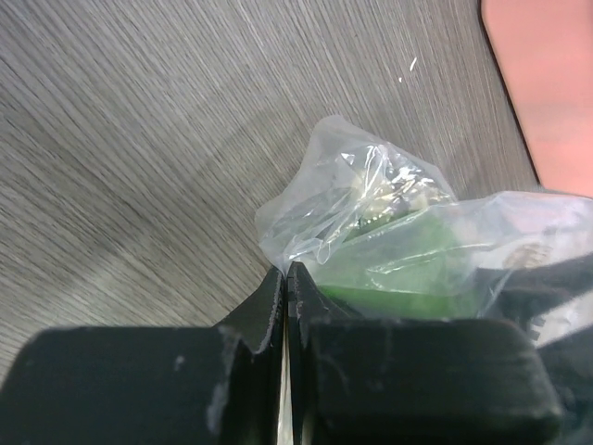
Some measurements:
### Range to the point at x=455, y=197?
A) 1035 millimetres
B) 179 millimetres
C) 576 millimetres
D) 321 millimetres
D

### How far into the scene is the point at x=179, y=71, counting from the camera?
A) 51 millimetres
B) 267 millimetres
C) 89 millimetres
D) 154 millimetres
D

### I need to know which is nearer the camera, the point at x=79, y=196 or the point at x=440, y=291.
A) the point at x=79, y=196
B) the point at x=440, y=291
A

